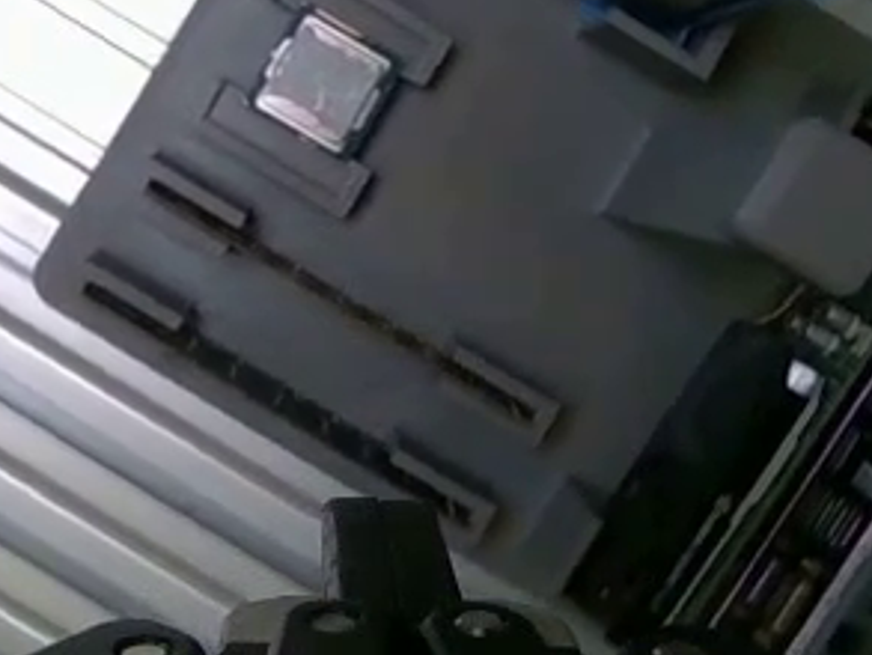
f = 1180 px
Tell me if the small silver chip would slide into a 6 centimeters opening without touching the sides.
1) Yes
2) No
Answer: 1) Yes
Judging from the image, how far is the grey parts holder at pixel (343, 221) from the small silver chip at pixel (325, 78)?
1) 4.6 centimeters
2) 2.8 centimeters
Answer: 1) 4.6 centimeters
